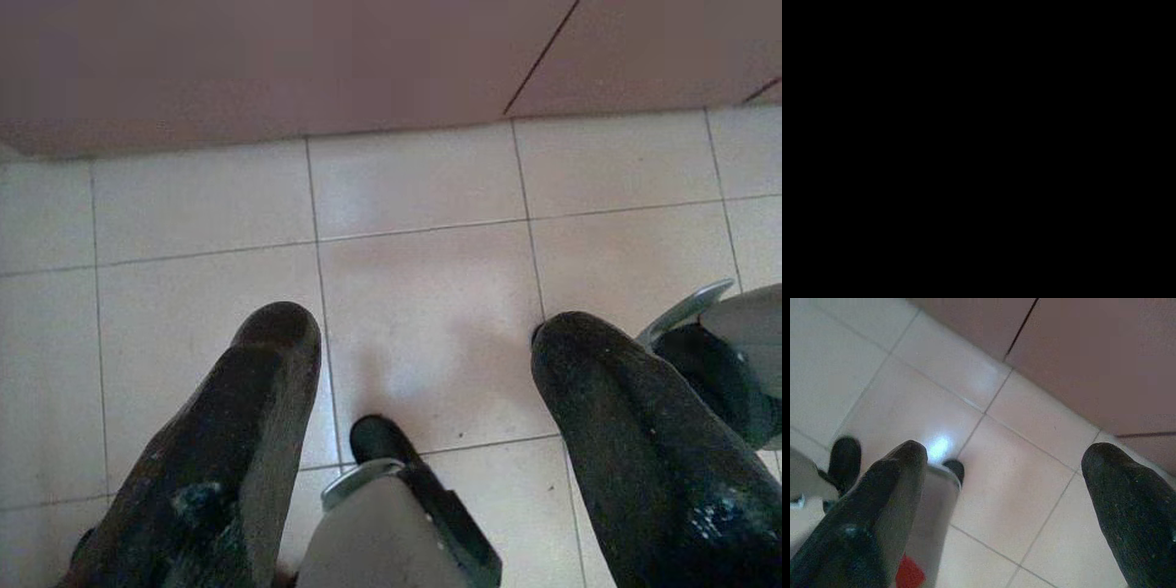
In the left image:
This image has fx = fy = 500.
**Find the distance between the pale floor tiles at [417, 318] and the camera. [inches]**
25.8in or so.

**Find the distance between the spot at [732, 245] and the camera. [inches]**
27.0in or so.

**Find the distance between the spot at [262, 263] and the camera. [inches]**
25.6in or so.

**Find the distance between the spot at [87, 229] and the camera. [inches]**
25.2in or so.

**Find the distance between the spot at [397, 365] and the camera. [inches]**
25.5in or so.

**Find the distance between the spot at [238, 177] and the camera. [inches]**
25.9in or so.

